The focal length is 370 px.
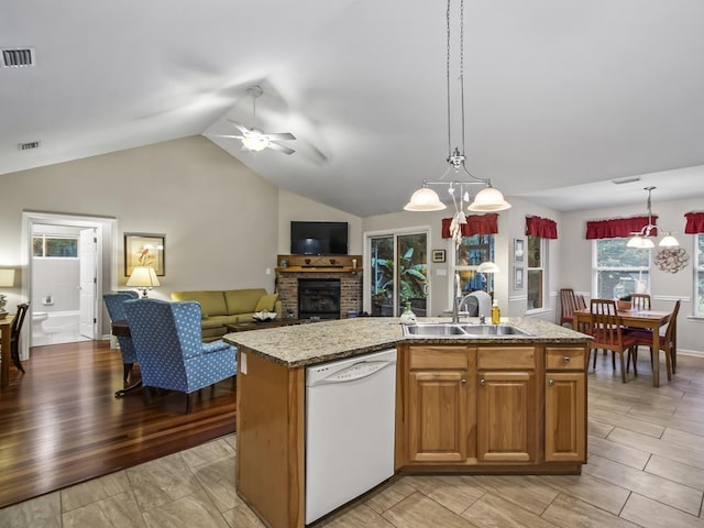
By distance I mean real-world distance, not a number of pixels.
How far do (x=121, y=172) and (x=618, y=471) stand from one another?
703cm

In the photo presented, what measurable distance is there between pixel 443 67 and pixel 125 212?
530 centimetres

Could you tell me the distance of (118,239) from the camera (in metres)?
5.89

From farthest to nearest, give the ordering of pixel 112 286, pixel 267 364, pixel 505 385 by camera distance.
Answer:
pixel 112 286, pixel 505 385, pixel 267 364

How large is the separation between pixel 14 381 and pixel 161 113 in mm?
3430

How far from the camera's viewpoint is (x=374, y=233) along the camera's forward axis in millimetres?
7559

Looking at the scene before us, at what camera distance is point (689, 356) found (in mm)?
5367

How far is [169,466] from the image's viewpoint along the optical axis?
2361 mm

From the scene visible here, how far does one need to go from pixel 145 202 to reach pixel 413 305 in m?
5.06

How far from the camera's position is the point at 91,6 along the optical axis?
2107 millimetres

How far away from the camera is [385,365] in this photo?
2.07 m

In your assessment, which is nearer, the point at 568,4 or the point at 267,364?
the point at 267,364

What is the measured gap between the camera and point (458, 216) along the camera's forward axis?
2.68 meters

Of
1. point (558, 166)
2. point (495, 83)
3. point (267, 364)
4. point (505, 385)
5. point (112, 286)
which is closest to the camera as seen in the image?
point (267, 364)

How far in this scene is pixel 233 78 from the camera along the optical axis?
3.87 m

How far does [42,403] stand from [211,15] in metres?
3.64

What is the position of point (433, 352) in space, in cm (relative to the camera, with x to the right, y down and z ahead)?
(49, 53, 220)

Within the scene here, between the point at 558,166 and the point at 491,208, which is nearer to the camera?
the point at 491,208

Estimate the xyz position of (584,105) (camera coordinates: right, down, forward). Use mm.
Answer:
(2106, -1439, 3342)

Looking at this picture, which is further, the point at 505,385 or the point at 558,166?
the point at 558,166

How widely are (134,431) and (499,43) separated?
4.16 meters

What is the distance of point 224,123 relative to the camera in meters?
5.80

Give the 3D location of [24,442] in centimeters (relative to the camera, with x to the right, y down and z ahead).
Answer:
(-233, 127, 263)
